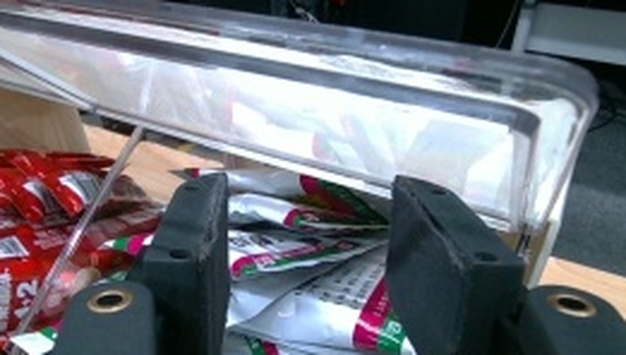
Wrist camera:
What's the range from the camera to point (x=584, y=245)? 54.8 in
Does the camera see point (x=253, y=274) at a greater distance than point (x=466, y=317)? yep
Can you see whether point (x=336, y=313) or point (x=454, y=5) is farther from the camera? point (x=454, y=5)
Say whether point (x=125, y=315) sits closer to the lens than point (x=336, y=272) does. yep
